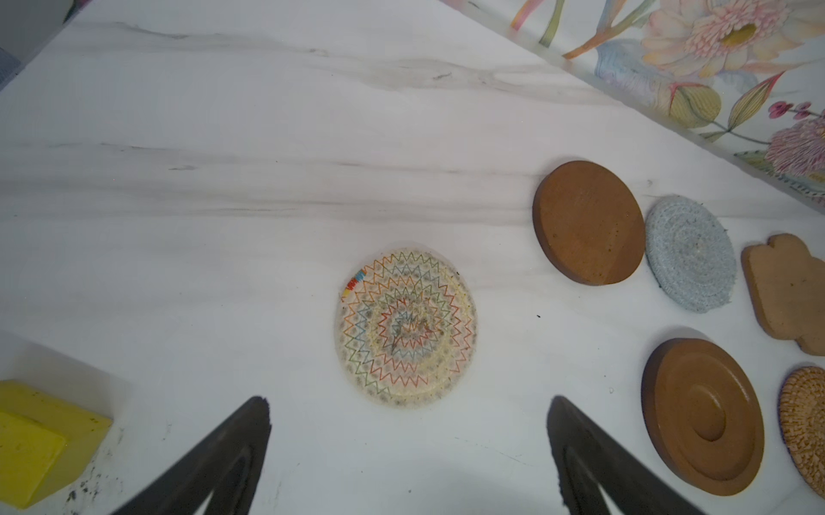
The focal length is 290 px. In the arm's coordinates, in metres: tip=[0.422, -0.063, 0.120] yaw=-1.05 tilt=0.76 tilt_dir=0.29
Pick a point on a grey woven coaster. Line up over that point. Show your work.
Grey woven coaster: pixel (692, 258)
Going straight down, the gripper lands at: (375, 373)
Offset right in the image ≈ 0.296 m
Offset up in the image ≈ 0.088 m
Image right, in the arm's axes = (cos(yaw), sin(yaw)) = (cos(-1.05), sin(-1.05)) = (0.498, -0.867)
Image up, in the arm's axes = (-sin(yaw), cos(yaw)) = (0.867, 0.498)
Move = offset right × image right + offset up × image up = 0.296 × (0.498, -0.867) + 0.088 × (0.867, 0.498) = (0.224, -0.213) m
Target = tip + move = (0.422, -0.063) + (0.224, -0.213) = (0.646, -0.276) m
Length of the move = √(0.224² + (-0.213)²) = 0.309 m
Already lined up (within 0.02 m)? 0.309 ≥ 0.02, so no
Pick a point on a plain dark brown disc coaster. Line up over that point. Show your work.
Plain dark brown disc coaster: pixel (588, 222)
Going straight down, the gripper lands at: (375, 373)
Offset right in the image ≈ 0.180 m
Offset up in the image ≈ 0.111 m
Image right, in the arm's axes = (cos(yaw), sin(yaw)) = (cos(-1.05), sin(-1.05)) = (0.498, -0.867)
Image up, in the arm's axes = (-sin(yaw), cos(yaw)) = (0.867, 0.498)
Move = offset right × image right + offset up × image up = 0.180 × (0.498, -0.867) + 0.111 × (0.867, 0.498) = (0.186, -0.101) m
Target = tip + move = (0.422, -0.063) + (0.186, -0.101) = (0.608, -0.164) m
Length of the move = √(0.186² + (-0.101)²) = 0.212 m
Already lined up (within 0.02 m)? 0.212 ≥ 0.02, so no
